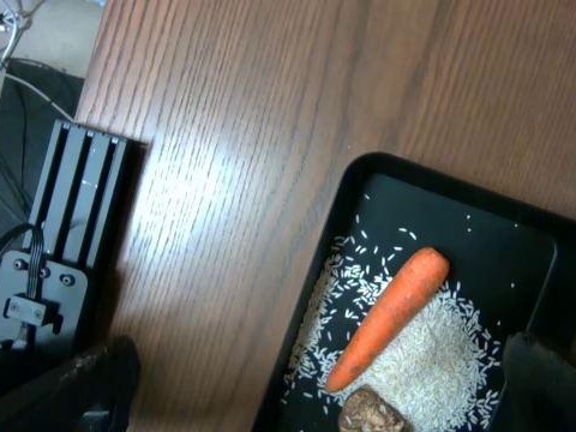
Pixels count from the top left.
Input: The spot at pixel (x=521, y=394) is it farther from camera than the spot at pixel (x=376, y=208)? True or false?
Output: False.
Input: For my depth test, please say which of the spot at pixel (x=39, y=413) and the spot at pixel (x=507, y=179) is the farther object.
Output: The farther one is the spot at pixel (x=507, y=179).
Input: Is the spot at pixel (x=385, y=226) nearer than 40cm to the camera or not? True or false?
Output: True.
Input: Depth estimate for the spot at pixel (x=99, y=241), please.
Output: The camera is 29.9cm from the spot at pixel (x=99, y=241).
Input: At what distance from the camera does the spot at pixel (x=234, y=229) appear?
Output: It's 31.3cm away.
